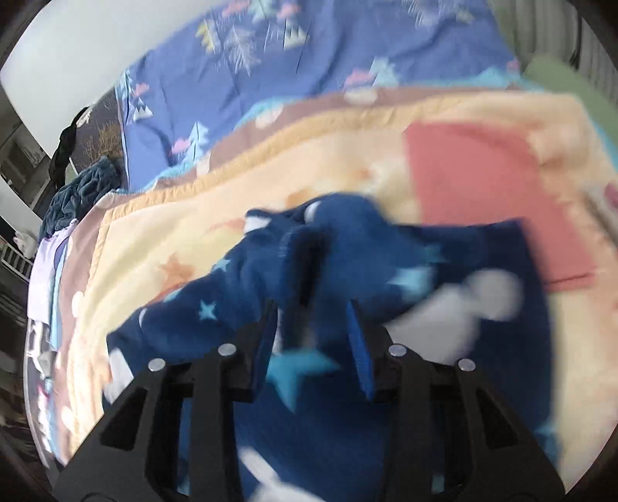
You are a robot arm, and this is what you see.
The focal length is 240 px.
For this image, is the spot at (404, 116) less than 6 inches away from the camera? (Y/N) N
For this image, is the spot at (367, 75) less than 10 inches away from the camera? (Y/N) N
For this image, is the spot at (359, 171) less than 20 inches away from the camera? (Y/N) Y
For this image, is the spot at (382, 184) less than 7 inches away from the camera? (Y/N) N
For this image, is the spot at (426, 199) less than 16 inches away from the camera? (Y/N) Y
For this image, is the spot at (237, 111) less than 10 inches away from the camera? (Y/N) N
